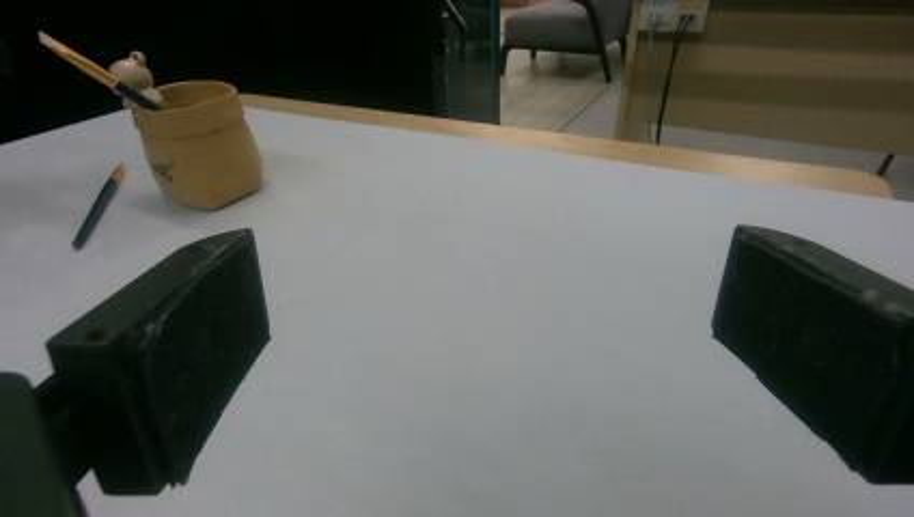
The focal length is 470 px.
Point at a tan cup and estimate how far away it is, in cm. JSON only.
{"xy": [195, 134], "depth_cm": 32.0}
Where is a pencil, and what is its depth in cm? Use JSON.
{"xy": [115, 177], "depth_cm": 40.1}
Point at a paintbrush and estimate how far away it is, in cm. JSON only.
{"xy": [95, 72], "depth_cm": 28.9}
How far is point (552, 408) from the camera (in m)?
0.189
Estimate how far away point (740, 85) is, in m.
1.311
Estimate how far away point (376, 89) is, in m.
1.523
